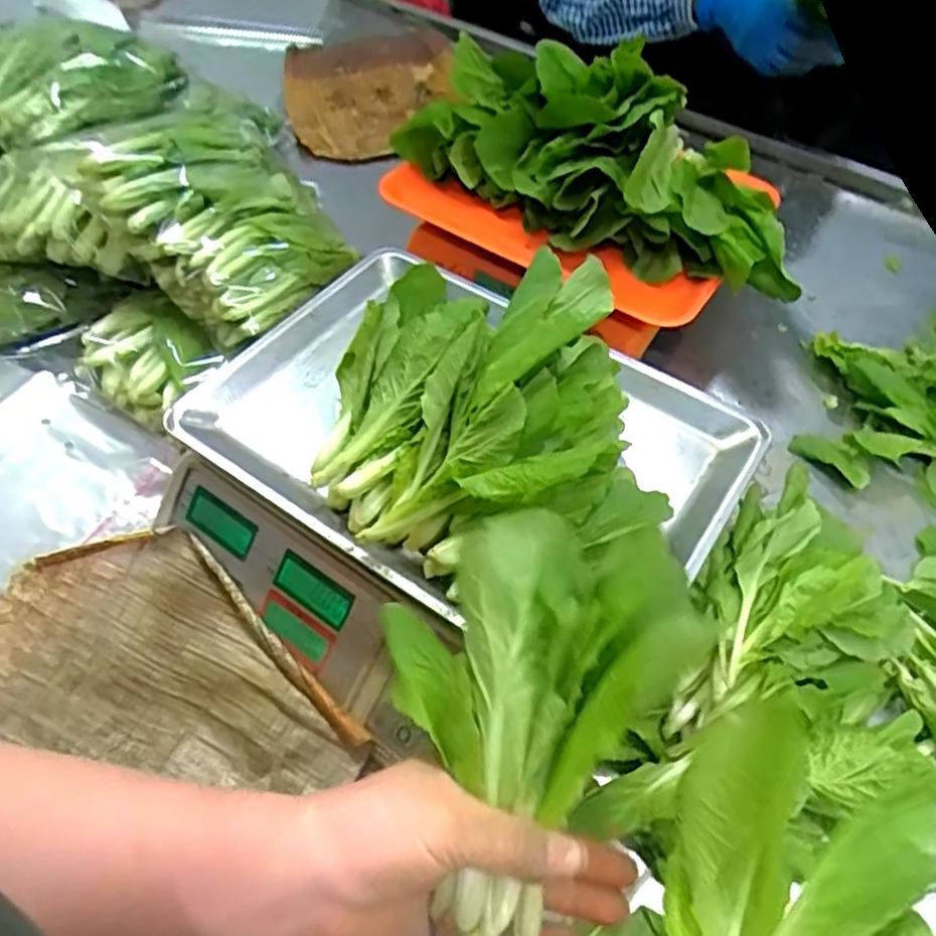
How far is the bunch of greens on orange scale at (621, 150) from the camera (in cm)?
57.9
